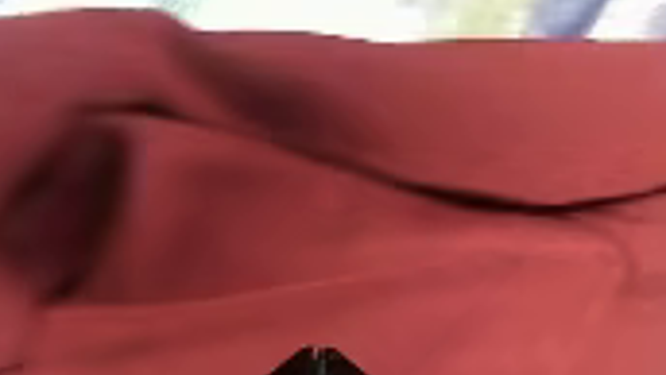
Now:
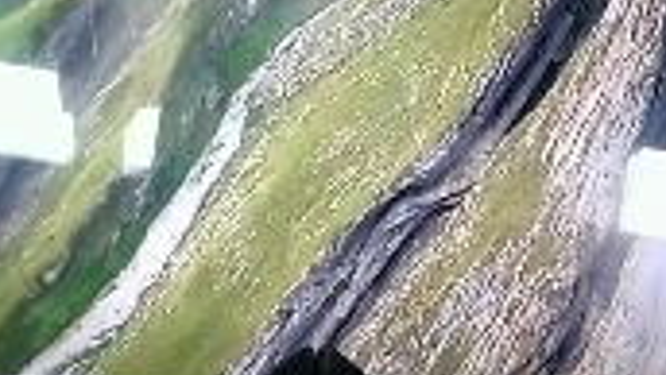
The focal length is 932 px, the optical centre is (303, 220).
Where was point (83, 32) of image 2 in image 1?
out of view
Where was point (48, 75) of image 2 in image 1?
out of view
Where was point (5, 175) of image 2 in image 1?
out of view
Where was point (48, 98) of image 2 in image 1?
out of view
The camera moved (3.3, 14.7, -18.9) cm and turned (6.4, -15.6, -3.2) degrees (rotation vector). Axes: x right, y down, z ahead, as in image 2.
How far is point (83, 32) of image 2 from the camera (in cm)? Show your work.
Match in image 1: out of view, so can't triangulate
Depth by eye ≈ 44.7 cm
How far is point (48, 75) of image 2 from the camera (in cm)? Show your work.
Match in image 1: out of view, so can't triangulate
Depth by eye ≈ 44.9 cm
